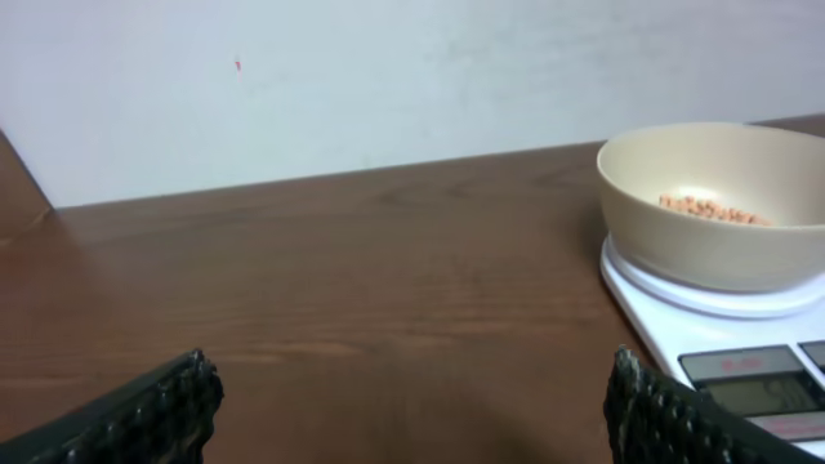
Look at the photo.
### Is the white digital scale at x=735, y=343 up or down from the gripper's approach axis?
Down

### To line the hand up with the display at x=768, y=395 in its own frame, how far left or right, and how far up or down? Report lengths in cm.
19.6 cm to the right; 11.0 cm down

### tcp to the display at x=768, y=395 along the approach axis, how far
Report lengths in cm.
About 9.6 cm

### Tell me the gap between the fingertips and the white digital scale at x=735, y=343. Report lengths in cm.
About 25.7 cm

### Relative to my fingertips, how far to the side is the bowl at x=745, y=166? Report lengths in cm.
26.5 cm to the right

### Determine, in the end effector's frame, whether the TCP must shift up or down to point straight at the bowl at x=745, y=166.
Down

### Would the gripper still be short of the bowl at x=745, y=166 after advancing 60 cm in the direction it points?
No

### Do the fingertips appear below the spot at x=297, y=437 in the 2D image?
No

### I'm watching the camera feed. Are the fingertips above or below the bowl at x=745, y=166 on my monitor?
Below

